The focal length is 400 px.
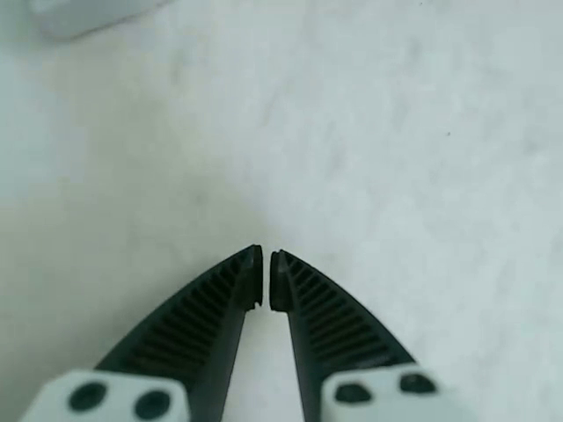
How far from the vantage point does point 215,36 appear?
0.14 m

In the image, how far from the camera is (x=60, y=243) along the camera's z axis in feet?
0.44

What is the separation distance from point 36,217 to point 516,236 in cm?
16.8

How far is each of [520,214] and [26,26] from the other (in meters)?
0.19

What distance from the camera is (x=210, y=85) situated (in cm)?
13.9

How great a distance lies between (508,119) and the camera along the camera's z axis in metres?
0.15

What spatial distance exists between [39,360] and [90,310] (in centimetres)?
2.3

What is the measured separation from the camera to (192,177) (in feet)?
0.45

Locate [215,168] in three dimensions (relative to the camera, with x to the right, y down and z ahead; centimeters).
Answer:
(-2.6, -1.5, 13.8)

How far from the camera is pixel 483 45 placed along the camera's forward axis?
0.14 m

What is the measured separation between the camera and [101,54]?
0.14 metres

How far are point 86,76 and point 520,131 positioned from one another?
0.15m

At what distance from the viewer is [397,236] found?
14.1 cm

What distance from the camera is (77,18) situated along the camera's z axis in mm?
133

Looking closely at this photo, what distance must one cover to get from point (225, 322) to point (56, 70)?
105mm

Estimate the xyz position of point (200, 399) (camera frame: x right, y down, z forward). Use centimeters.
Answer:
(-1.8, 3.7, 7.9)

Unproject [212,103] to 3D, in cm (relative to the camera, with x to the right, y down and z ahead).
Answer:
(-2.7, -3.8, 13.9)

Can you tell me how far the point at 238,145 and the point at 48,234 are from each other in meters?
0.07
